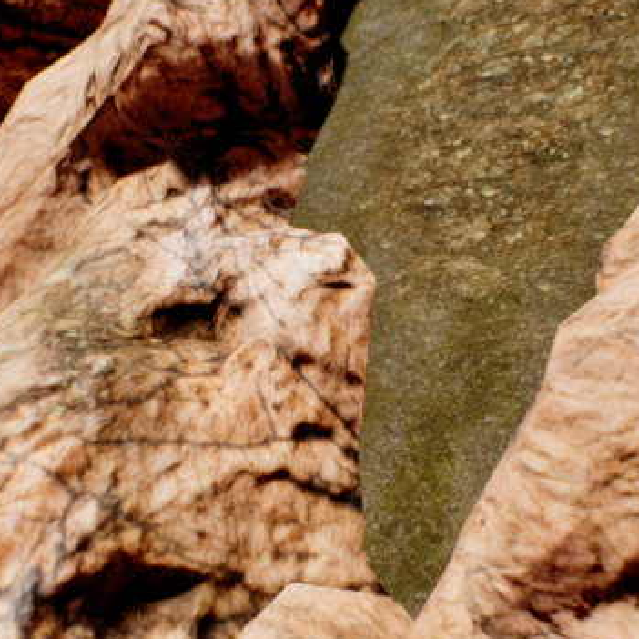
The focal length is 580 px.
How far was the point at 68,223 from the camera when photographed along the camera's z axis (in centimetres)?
1540

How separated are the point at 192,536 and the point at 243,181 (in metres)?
7.92

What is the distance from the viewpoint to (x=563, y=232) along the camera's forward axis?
1026cm

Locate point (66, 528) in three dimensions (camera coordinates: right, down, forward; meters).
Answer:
(-3.56, 2.90, 8.08)

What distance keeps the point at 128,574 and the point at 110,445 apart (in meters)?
1.84

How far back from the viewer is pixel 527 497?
24.7 feet

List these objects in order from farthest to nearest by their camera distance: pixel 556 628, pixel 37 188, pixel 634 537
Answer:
pixel 37 188 → pixel 556 628 → pixel 634 537

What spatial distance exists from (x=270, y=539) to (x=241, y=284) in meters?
4.88

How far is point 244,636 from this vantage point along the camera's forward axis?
8631 mm

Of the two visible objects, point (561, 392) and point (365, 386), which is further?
point (365, 386)

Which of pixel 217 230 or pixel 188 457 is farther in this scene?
pixel 217 230

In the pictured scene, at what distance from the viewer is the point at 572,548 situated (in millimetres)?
7229

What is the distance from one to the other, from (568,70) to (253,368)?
820cm

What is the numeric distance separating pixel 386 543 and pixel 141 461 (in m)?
4.35

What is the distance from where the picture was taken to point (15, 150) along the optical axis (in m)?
17.1

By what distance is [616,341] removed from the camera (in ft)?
23.6

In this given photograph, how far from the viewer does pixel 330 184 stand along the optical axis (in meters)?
12.9

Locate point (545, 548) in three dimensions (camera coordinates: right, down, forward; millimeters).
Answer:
(2656, 2704, 7341)

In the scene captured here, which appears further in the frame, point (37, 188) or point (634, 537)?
point (37, 188)

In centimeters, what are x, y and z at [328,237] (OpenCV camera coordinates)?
(15, -177, 1233)

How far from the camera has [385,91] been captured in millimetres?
13101

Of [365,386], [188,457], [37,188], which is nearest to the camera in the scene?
[188,457]

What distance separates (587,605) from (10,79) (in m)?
22.4
